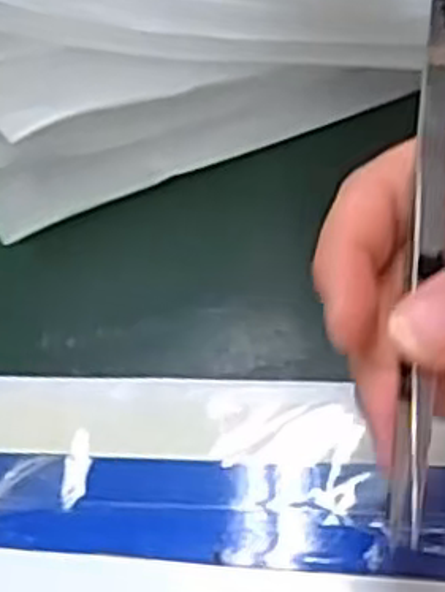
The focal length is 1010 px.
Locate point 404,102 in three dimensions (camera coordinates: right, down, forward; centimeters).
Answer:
(7.5, -7.9, 42.2)

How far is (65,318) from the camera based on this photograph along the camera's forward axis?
35.6cm

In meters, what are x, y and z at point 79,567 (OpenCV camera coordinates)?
(-0.040, 0.076, 0.278)

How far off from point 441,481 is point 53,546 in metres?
0.114

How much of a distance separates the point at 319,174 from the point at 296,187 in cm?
1.1

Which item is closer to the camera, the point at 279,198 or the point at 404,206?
the point at 404,206

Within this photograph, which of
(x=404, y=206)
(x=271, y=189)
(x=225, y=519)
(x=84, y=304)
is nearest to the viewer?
(x=404, y=206)

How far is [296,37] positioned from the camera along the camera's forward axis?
1.241ft

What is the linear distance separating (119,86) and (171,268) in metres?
0.073

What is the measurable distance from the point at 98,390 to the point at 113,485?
3.8cm

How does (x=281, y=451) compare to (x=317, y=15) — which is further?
(x=317, y=15)

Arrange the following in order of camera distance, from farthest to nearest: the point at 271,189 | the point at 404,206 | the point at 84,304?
the point at 271,189, the point at 84,304, the point at 404,206

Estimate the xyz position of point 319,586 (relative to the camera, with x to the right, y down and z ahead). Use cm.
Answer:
(2.6, 7.9, 26.7)

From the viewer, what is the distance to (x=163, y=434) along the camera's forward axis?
0.312 metres

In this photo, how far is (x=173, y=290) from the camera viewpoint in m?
0.359

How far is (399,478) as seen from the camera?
8.75 inches

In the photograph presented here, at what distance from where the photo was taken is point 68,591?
0.274 m

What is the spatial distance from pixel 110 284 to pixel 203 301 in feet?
0.116

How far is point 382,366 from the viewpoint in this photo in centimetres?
22.7

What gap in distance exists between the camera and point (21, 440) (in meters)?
0.315

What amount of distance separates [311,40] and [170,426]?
15.8 centimetres

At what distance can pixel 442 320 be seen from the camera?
212 mm
